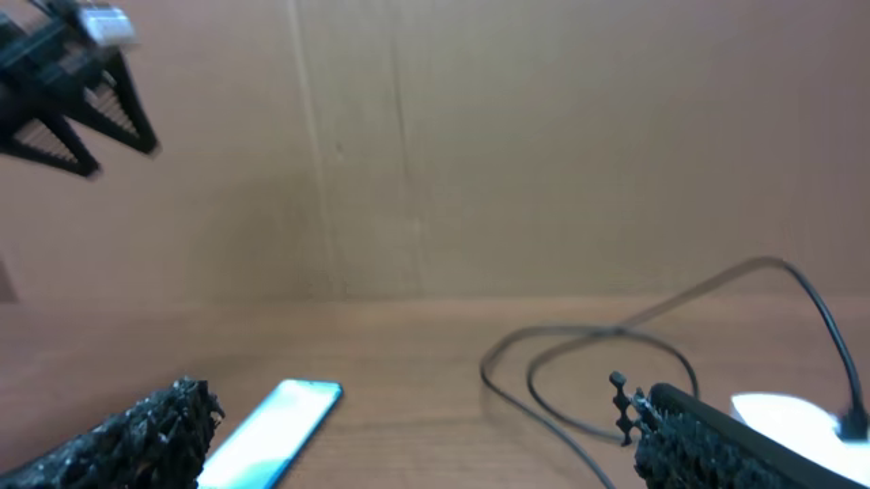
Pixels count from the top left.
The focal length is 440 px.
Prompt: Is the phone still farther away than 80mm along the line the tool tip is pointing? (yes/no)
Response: yes

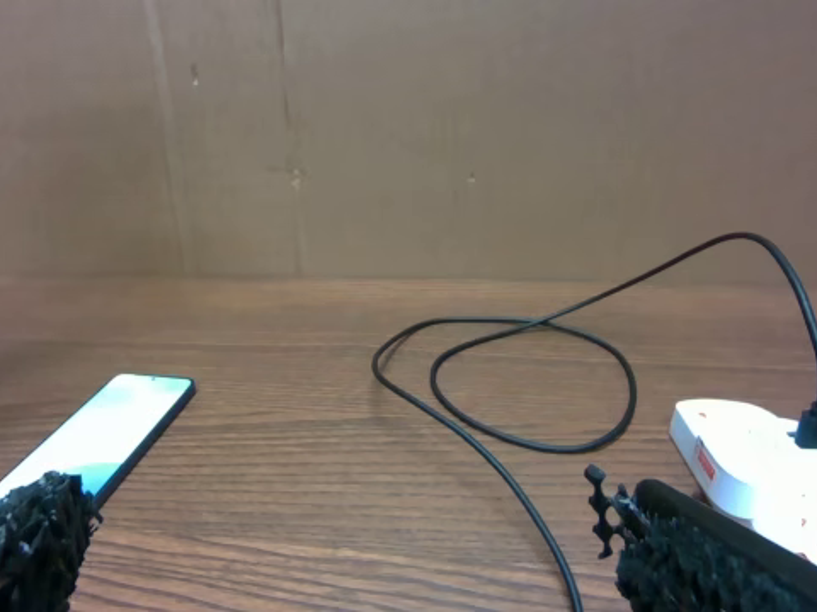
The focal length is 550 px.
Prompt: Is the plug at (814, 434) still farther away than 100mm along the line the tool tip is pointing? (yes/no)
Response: yes

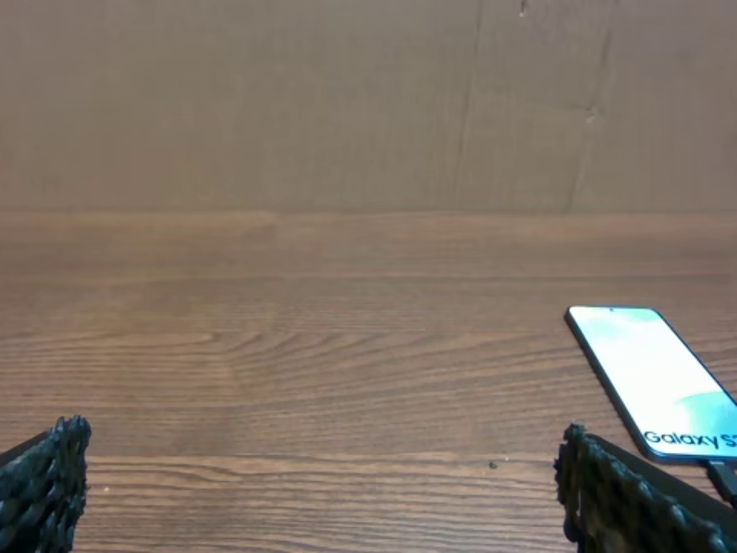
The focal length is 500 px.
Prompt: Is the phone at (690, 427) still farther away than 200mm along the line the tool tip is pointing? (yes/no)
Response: no

